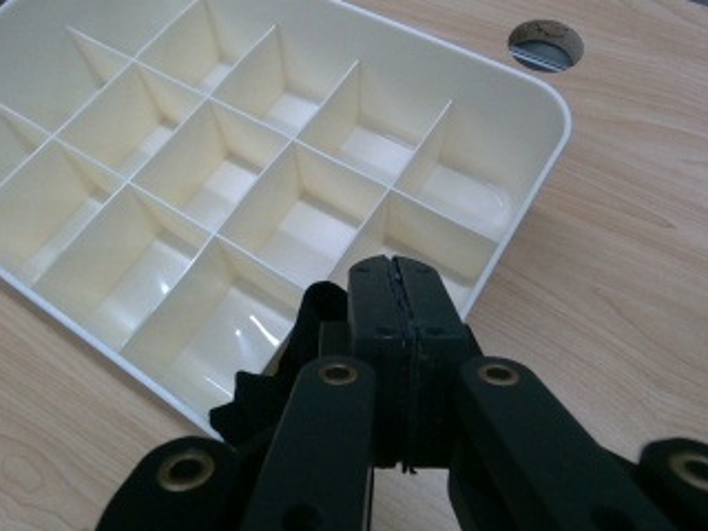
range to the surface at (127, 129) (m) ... 0.293
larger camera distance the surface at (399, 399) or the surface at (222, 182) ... surface at (222, 182)
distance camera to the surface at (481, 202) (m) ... 0.277
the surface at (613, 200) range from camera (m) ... 0.276
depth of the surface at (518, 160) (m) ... 0.253
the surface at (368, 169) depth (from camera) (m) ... 0.290
